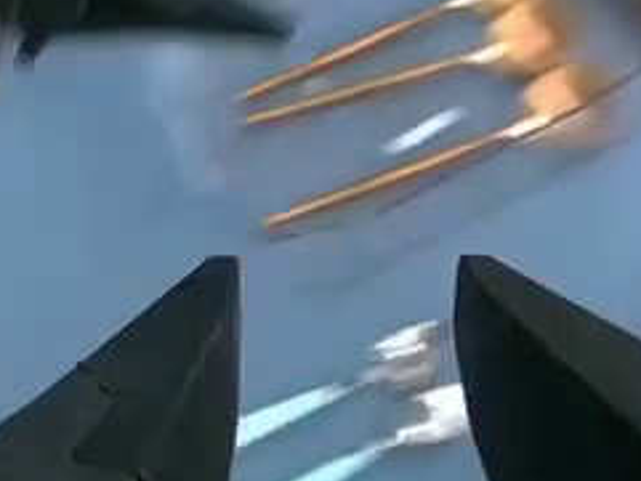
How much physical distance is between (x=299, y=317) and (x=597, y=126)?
19.9 centimetres

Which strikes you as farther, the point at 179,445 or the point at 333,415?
the point at 333,415

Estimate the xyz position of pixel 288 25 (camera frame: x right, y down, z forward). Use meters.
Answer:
(-0.010, -0.066, 0.258)

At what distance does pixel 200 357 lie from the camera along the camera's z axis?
77 mm

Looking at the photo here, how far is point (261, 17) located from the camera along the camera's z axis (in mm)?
253

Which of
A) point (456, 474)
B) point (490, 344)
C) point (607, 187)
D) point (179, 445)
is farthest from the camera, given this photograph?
point (607, 187)

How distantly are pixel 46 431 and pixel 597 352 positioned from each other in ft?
0.16

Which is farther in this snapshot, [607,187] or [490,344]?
[607,187]

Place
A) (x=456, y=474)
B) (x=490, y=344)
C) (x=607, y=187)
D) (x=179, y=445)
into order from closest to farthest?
(x=179, y=445) → (x=490, y=344) → (x=456, y=474) → (x=607, y=187)

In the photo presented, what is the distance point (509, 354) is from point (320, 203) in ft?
1.38

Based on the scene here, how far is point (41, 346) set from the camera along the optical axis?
50.7 cm

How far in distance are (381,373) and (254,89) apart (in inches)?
7.79

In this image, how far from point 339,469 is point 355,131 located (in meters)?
0.19

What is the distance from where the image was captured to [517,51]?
1.655 feet

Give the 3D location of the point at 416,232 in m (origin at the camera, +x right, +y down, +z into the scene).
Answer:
(0.053, -0.006, 0.493)

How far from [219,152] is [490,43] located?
0.586 ft

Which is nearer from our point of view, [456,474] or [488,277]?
[488,277]

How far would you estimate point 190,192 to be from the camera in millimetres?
528

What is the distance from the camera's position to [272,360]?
1.575ft

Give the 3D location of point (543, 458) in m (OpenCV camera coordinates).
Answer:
(0.021, 0.020, 0.085)

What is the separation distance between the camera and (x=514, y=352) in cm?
8.9

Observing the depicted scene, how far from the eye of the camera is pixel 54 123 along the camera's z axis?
0.56 m

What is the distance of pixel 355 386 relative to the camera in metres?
0.47
